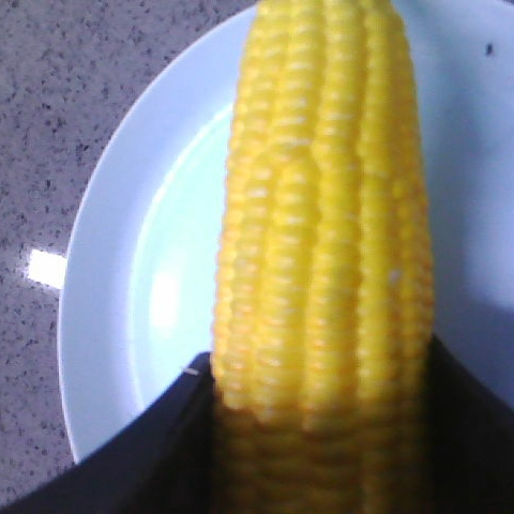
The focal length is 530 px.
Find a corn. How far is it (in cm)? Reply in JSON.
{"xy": [326, 302], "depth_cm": 9.5}
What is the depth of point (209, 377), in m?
0.103
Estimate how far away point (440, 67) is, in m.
0.143
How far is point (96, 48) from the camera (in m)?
0.220
